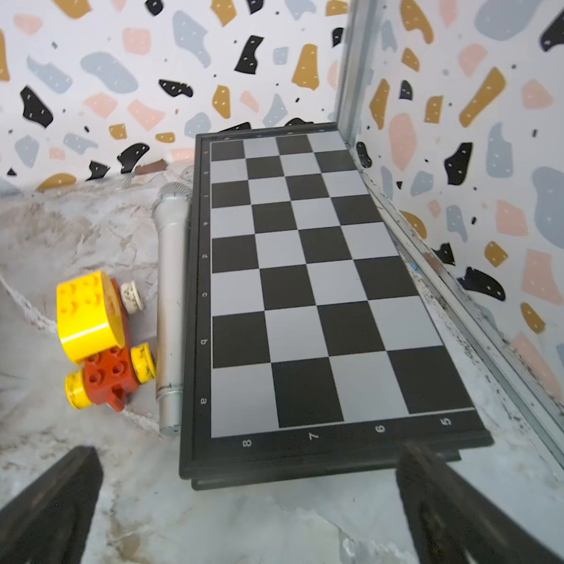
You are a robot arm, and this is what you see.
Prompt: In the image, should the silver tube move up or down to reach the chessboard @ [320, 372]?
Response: down

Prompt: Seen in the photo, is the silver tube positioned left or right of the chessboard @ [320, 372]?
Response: left

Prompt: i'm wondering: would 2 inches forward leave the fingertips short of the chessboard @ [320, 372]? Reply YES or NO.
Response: YES

